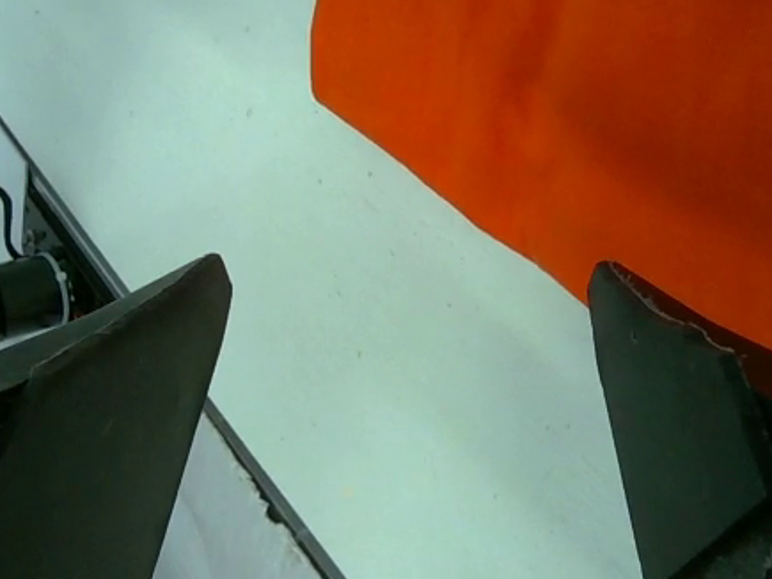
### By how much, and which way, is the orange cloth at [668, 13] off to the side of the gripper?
Just about 0.070 meters right.

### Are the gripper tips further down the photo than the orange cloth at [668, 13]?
Yes.

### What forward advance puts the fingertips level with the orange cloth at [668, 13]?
Roughly 0.081 meters.

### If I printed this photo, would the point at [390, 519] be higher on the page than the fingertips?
No.

